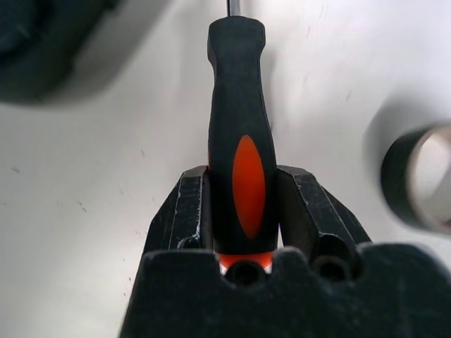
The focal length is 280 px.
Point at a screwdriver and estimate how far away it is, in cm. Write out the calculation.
Position in the image: (242, 155)
Edge pixels: (209, 134), (271, 132)
Size in pixels = sqrt((271 - 209)^2 + (134 - 132)^2) = 62 px
True size ≈ 2.2 cm
Depth = focal length * true size / size in pixels = 280 * 2.2 / 62 = 9.9 cm
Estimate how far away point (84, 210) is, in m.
0.108
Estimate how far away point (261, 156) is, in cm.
9.5
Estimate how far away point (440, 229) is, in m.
0.121
